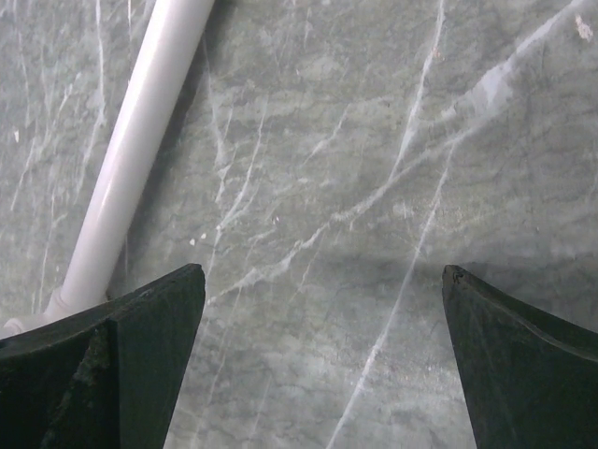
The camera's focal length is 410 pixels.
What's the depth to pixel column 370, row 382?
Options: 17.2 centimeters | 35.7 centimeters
17.2 centimeters
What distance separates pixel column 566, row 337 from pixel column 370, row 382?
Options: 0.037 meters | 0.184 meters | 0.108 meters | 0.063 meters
0.108 meters
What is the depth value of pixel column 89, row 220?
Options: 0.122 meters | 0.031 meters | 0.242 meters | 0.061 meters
0.242 meters
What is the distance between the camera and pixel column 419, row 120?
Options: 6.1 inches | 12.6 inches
6.1 inches
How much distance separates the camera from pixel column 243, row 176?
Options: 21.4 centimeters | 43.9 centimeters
21.4 centimeters
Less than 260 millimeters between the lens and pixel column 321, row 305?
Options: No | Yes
Yes
